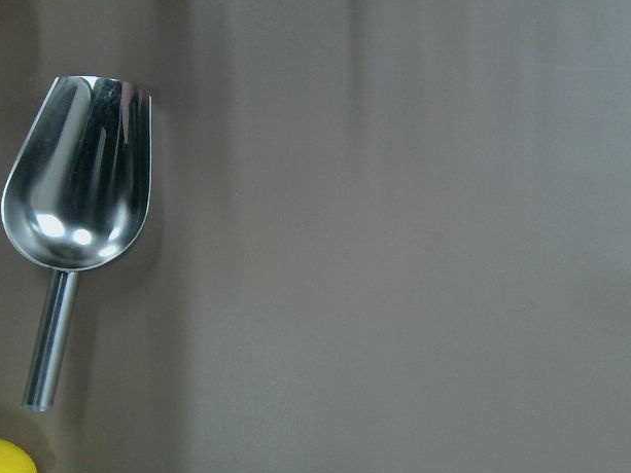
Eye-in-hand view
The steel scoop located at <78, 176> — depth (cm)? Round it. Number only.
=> 34
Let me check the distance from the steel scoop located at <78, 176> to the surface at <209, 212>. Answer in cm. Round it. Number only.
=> 10
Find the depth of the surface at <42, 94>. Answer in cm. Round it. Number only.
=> 36
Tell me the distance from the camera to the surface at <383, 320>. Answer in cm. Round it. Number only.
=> 39
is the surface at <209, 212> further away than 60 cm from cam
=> Nope.
